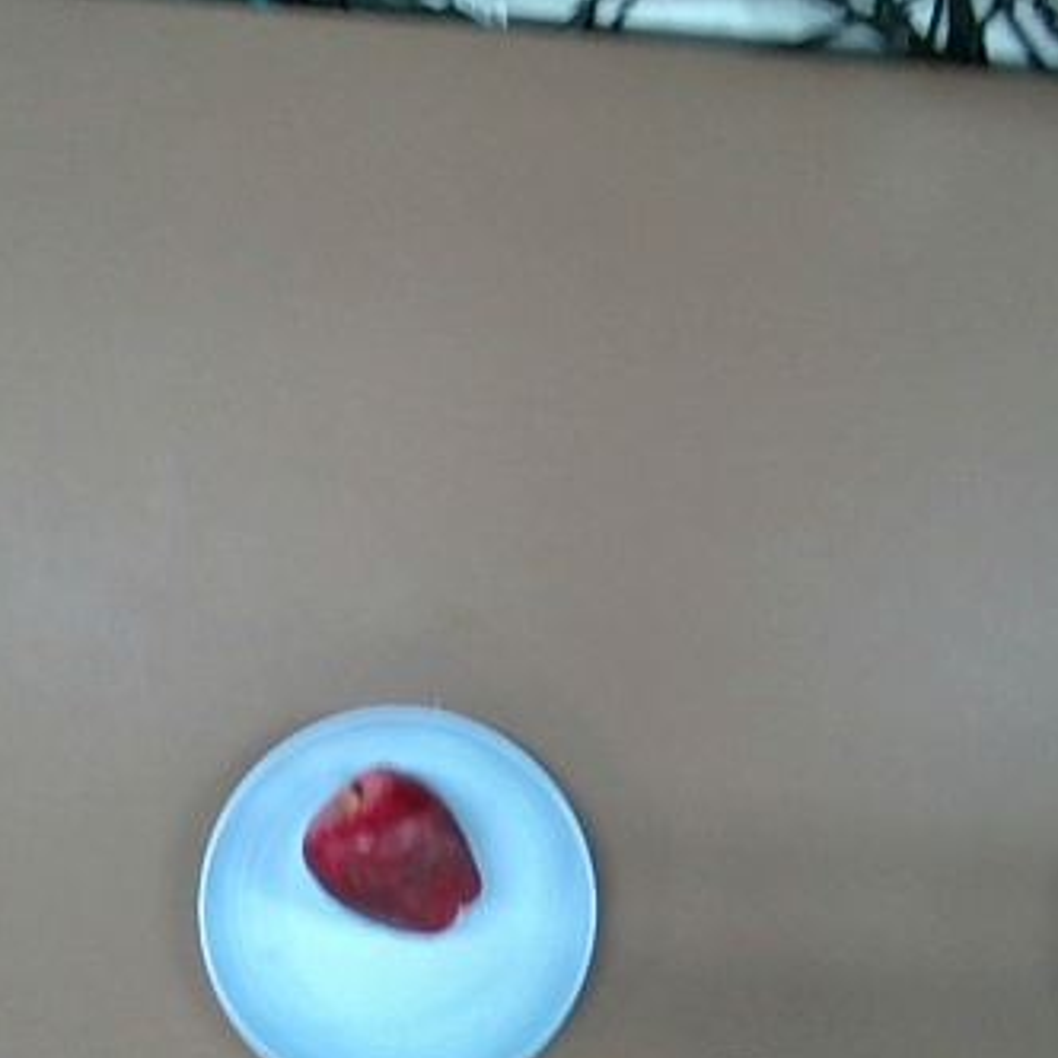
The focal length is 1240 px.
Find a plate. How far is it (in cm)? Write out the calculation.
Location: (380, 1018)
Endpoints: (199, 909), (594, 909)
Size in pixels = 594 - 199 = 395 px
Real size: about 20.1 cm
Distance = focal length * real size / size in pixels = 1240 * 20.1 / 395 = 63.1 cm
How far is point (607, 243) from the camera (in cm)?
65.2
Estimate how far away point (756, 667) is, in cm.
64.8
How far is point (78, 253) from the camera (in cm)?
65.3
